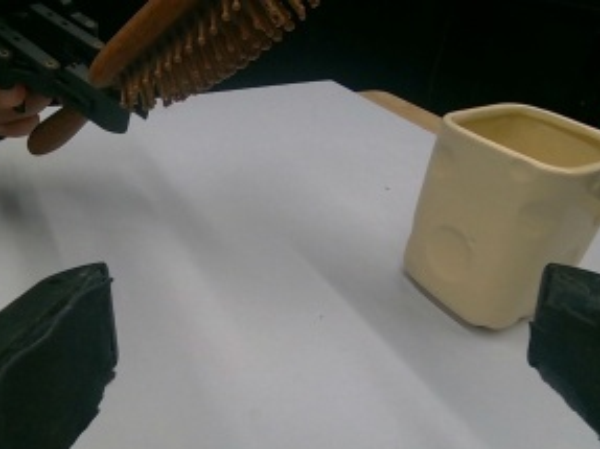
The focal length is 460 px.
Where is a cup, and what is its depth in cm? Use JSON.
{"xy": [529, 172], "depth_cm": 21.0}
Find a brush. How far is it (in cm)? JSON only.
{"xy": [187, 40], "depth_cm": 18.9}
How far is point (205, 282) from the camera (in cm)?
29.2
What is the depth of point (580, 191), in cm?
21.2
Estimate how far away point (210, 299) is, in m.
0.28
